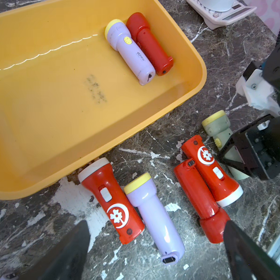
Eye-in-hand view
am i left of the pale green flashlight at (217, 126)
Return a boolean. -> true
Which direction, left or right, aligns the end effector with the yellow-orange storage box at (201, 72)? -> right
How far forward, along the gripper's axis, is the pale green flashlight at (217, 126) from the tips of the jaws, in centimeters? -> 20.4 cm
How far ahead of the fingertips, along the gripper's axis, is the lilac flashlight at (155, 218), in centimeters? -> 9.2 cm
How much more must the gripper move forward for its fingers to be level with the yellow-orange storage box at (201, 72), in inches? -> 8.9 in
